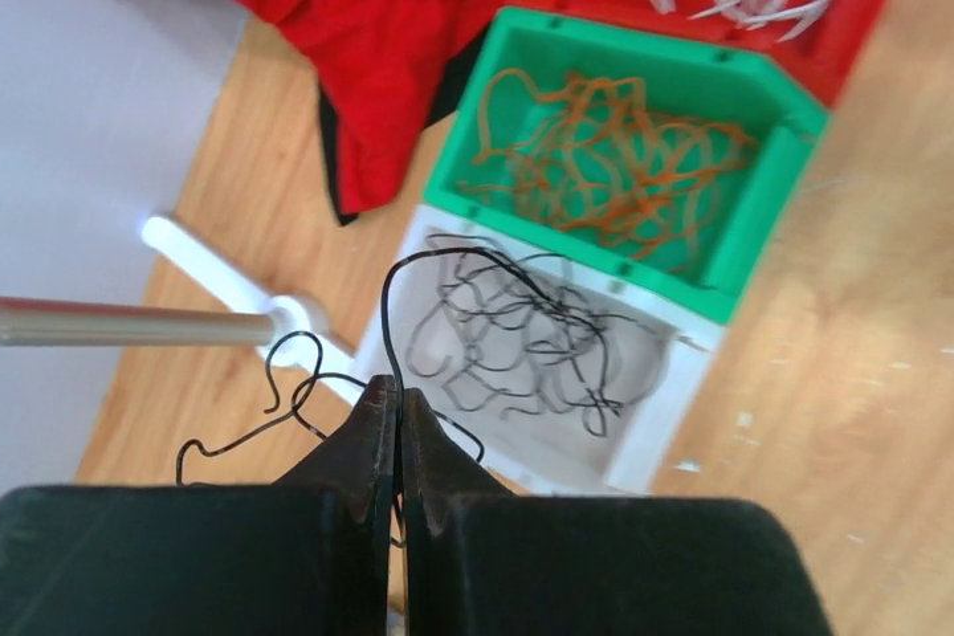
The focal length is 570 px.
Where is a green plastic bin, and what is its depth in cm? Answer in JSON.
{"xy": [713, 82], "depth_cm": 28.9}
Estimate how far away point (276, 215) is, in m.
0.487
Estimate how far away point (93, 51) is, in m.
0.422
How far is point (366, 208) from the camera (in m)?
0.420
